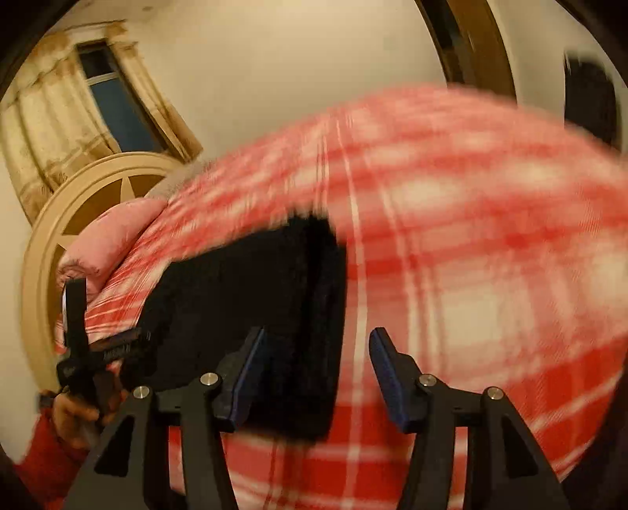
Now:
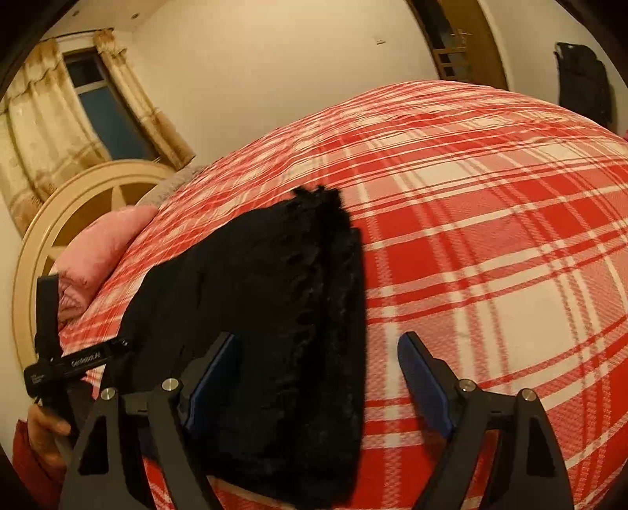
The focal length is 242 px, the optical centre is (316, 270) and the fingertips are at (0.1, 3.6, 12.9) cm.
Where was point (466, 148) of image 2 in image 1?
[450, 166]
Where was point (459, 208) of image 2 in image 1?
[429, 225]
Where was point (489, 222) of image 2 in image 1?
[451, 238]
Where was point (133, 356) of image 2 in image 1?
[156, 345]
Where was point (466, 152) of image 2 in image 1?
[448, 171]
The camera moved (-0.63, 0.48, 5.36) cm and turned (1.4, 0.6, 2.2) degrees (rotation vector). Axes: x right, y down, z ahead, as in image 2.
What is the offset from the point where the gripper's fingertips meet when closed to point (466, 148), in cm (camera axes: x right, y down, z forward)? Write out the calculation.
In image 1: (450, 166)
Lens distortion: too large to triangulate
Estimated depth ≈ 21.8 cm
Right of the camera ≈ 17.8 cm
Down from the camera ≈ -14.4 cm
Offset = (right, down, depth) - fingertips = (17.8, -14.4, 21.8) - (0.1, 3.6, 12.9) = (17.7, -18.0, 8.9) cm
Is that point where the fingertips would close? no
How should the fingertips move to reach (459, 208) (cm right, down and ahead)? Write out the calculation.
In image 1: (429, 225)
Lens distortion: too large to triangulate
Estimated depth ≈ 15.5 cm
Right of the camera ≈ 10.8 cm
Down from the camera ≈ -4.6 cm
Offset = (right, down, depth) - fingertips = (10.8, -4.6, 15.5) - (0.1, 3.6, 12.9) = (10.7, -8.2, 2.6) cm
Is that point where the fingertips would close? no
